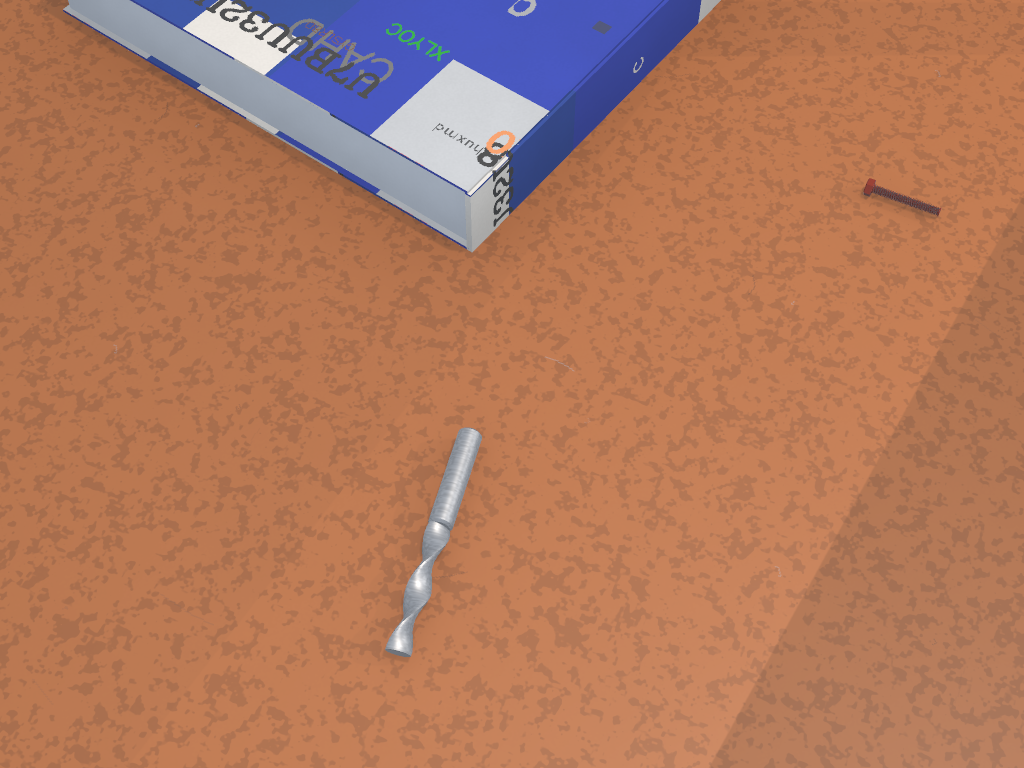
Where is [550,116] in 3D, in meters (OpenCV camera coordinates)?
(0.011, -0.077, 0.430)

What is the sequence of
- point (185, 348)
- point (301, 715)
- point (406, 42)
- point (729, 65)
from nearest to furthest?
point (301, 715) < point (185, 348) < point (406, 42) < point (729, 65)

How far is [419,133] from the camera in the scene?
42.5cm

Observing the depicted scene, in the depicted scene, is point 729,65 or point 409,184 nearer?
point 409,184

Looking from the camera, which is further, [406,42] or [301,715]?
[406,42]

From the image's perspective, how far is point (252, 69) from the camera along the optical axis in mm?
440

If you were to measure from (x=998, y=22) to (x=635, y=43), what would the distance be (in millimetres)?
127

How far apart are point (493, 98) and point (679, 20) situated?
7.8 centimetres

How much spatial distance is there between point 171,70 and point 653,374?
18.6 cm

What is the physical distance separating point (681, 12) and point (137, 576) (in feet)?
0.79

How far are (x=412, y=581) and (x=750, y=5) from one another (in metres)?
0.24

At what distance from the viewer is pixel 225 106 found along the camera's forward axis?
1.527 ft

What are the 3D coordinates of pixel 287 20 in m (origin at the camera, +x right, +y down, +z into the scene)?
(-0.067, -0.109, 0.451)

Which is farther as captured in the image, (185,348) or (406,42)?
(406,42)

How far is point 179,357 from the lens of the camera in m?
0.41

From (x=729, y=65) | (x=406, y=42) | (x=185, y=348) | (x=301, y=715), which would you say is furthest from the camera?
(x=729, y=65)

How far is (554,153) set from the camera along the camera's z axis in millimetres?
446

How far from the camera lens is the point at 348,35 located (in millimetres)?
447

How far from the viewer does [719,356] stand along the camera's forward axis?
0.41 meters

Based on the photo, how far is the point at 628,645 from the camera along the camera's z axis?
36.4 centimetres

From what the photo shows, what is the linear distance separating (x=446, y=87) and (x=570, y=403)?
0.10 meters

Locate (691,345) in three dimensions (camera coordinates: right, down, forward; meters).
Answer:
(0.050, -0.011, 0.415)

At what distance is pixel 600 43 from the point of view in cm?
44.6
